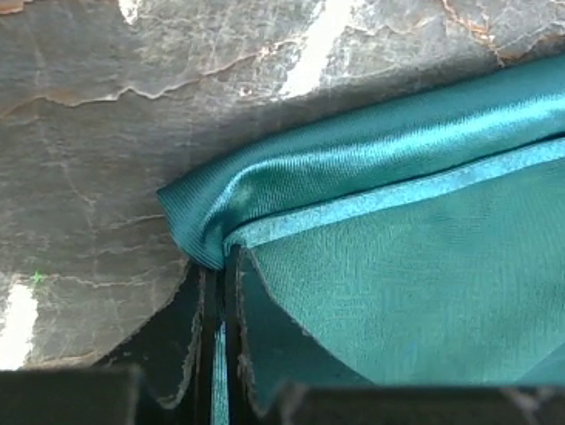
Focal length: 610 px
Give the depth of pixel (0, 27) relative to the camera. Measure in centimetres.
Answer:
The photo places pixel (0, 27) at a depth of 9.6 centimeters.
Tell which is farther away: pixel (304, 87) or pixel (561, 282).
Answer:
Between pixel (304, 87) and pixel (561, 282), the one lying at greater depth is pixel (561, 282).
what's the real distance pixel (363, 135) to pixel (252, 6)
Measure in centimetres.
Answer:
From pixel (363, 135) to pixel (252, 6) it is 4.2 centimeters.
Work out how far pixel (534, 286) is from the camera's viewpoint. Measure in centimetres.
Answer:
The photo places pixel (534, 286) at a depth of 22.5 centimeters.
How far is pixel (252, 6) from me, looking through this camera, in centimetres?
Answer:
As far as I can tell, pixel (252, 6) is 11.5 centimeters from the camera.
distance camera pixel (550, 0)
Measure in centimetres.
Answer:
Pixel (550, 0) appears at a camera distance of 14.8 centimeters.
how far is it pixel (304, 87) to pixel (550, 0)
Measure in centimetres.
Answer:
The actual distance between pixel (304, 87) and pixel (550, 0) is close to 6.6 centimeters.
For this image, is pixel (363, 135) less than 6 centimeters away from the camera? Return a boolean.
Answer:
false
